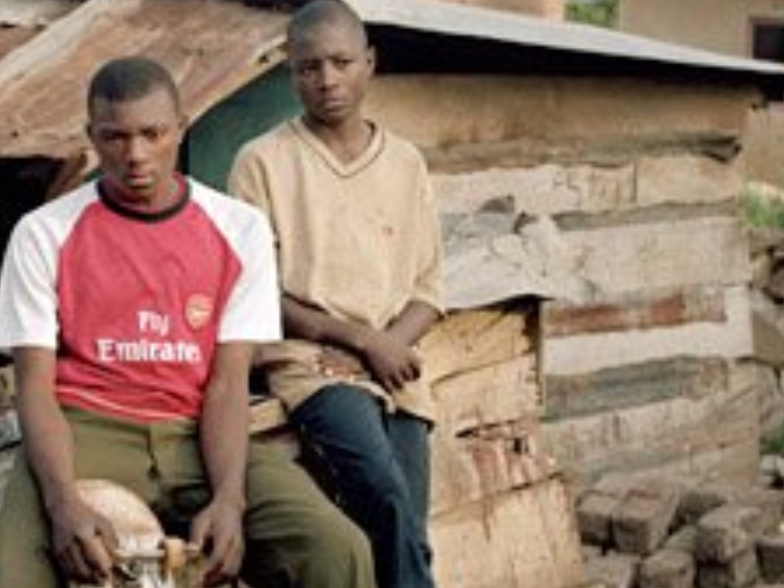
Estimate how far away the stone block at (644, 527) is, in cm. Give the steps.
Edge pixels: (644, 488), (644, 557)
True span ~ 28.5 cm
Span in the image = 557 - 488 = 69 px
Focal length ~ 2390 px
Distance from the camera = focal length * true span / span in the image = 2390 * 28.5 / 69 = 987.2 cm
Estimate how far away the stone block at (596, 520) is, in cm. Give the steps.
Edge pixels: (597, 492), (597, 547)
True span ~ 23.3 cm
Span in the image = 547 - 492 = 55 px
Distance from the camera = focal length * true span / span in the image = 2390 * 23.3 / 55 = 1012.5 cm
